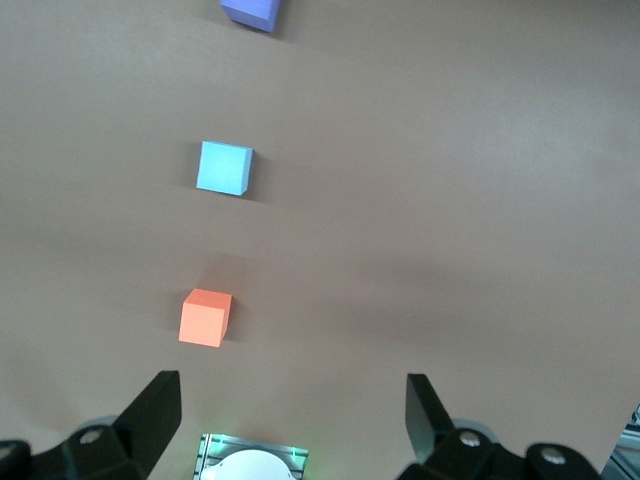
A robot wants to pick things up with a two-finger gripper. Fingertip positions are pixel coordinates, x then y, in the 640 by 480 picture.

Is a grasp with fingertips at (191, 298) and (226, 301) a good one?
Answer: No

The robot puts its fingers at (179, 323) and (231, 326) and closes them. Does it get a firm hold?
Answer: Yes

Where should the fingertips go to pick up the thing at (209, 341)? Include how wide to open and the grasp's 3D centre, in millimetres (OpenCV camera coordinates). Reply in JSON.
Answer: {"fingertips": [[180, 312], [232, 320]], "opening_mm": 81, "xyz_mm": [-180, 116, 601]}

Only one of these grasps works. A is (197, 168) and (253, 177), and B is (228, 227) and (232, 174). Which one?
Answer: A

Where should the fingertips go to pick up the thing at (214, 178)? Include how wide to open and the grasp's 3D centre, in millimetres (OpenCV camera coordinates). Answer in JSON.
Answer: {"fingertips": [[197, 162], [254, 172]], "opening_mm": 79, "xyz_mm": [-135, -104, 542]}

